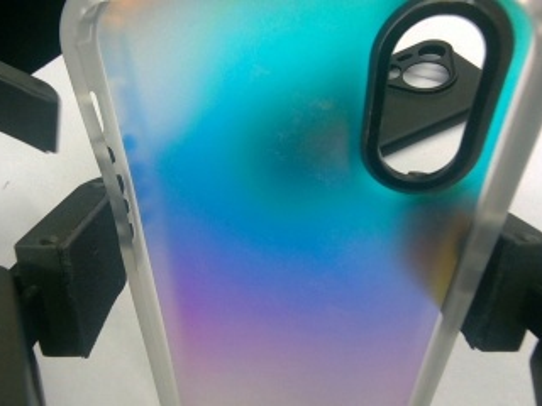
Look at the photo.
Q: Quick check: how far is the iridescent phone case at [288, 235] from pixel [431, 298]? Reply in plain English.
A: I'd say 3.4 cm.
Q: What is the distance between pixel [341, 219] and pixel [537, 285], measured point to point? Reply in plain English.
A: approx 4.0 cm
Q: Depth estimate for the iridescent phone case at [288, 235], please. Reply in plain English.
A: Estimated at 7.3 cm.
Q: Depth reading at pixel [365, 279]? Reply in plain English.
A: It's about 7.8 cm away.
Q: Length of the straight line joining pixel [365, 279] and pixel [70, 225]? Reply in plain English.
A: Roughly 6.0 cm in a straight line.
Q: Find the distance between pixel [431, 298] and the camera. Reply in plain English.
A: Roughly 8.0 cm from the viewpoint.
